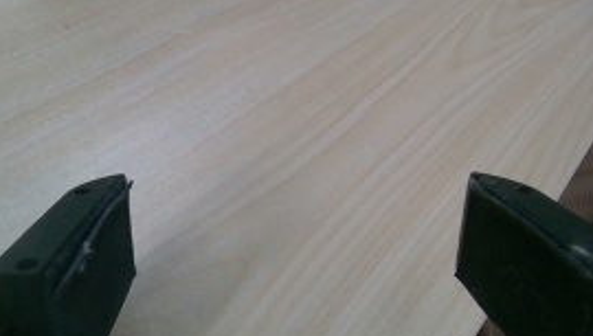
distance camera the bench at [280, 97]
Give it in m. ~0.177 m
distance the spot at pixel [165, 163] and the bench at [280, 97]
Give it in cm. ~5.2 cm
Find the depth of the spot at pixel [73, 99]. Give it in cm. ~14.3 cm
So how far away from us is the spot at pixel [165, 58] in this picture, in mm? ~164 mm
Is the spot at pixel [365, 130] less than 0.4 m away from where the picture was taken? Yep
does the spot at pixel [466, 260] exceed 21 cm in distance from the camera Nope
